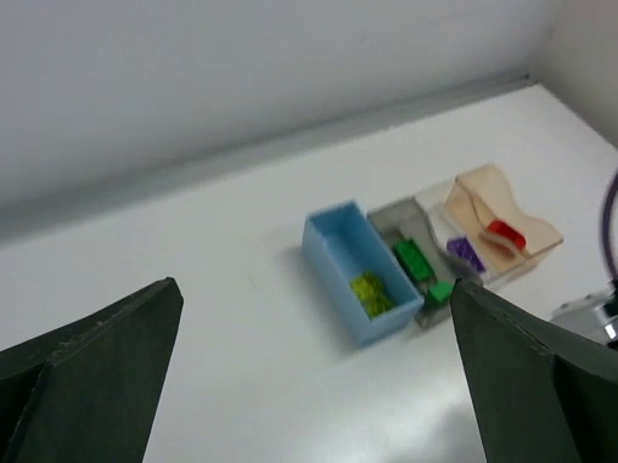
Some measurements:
Is the blue bin at column 343, row 247 too wide to fit in the gripper, which opens to 6cm? (Y/N) Y
Tell me whether the purple brick at column 459, row 244 is left or right of the blue bin at column 343, row 247 in the image. right
